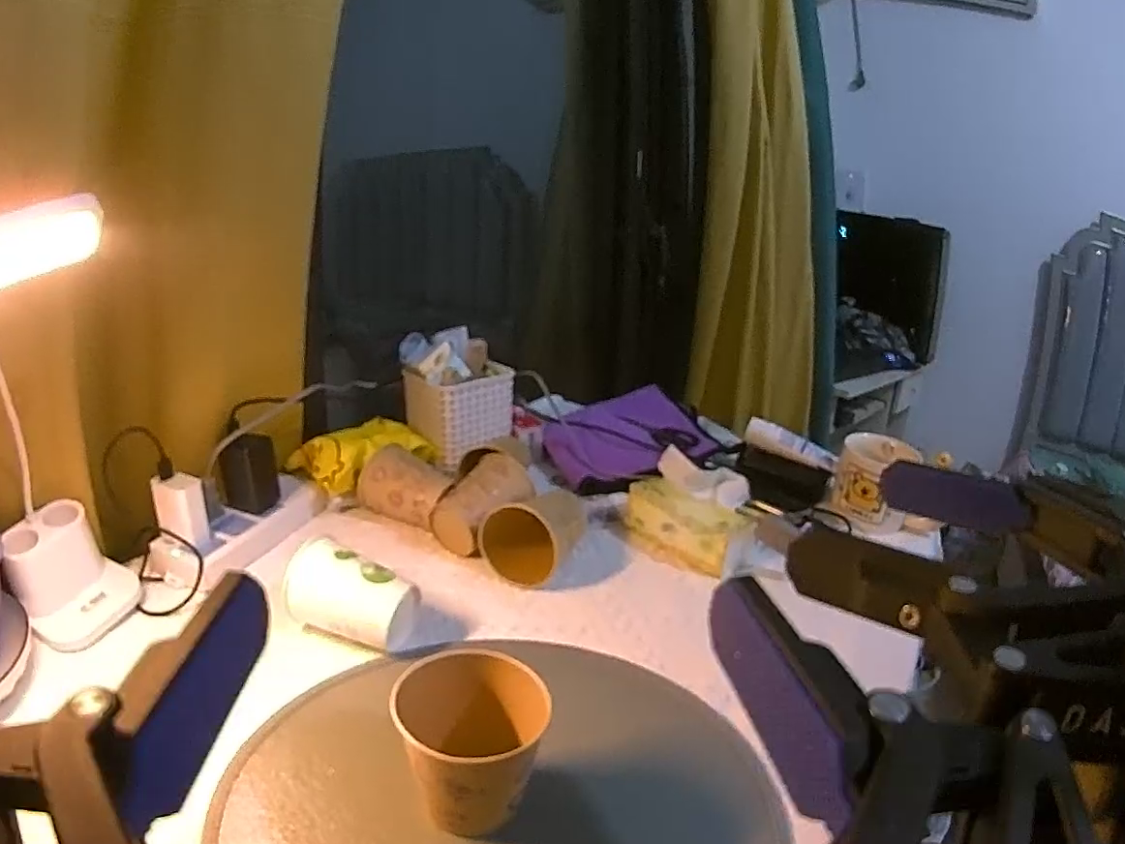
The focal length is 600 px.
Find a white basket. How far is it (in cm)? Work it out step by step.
Location: (458, 418)
Endpoints: (408, 422), (513, 411)
Size in the image = √((513 - 408)² + (422 - 411)²) = 106 px
True size ≈ 11.6 cm
Distance = focal length · true size / size in the image = 600 · 11.6 / 106 = 65.7 cm
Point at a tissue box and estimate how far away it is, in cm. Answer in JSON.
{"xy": [689, 531], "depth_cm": 47.8}
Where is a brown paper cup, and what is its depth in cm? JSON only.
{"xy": [469, 710], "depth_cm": 28.2}
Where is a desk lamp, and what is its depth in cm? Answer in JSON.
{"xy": [76, 592], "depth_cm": 37.5}
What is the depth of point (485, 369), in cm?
66.4
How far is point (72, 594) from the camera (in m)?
0.371
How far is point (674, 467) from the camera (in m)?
0.516
